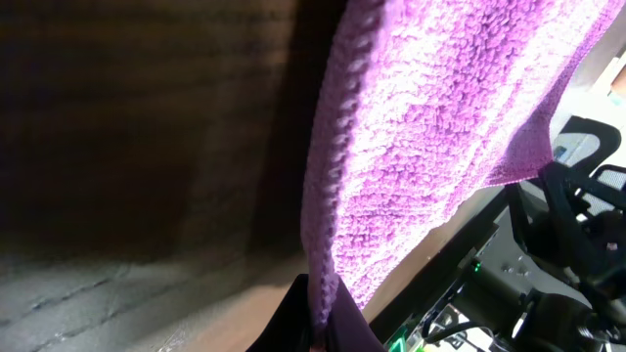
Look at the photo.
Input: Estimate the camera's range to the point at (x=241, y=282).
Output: 8.4 cm
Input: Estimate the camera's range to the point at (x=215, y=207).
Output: 6.1 cm
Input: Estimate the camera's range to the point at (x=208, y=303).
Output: 7.9 cm
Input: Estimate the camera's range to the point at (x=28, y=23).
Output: 2.9 cm
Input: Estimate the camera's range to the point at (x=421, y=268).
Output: 33.1 cm
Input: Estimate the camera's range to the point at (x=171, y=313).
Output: 7.0 cm
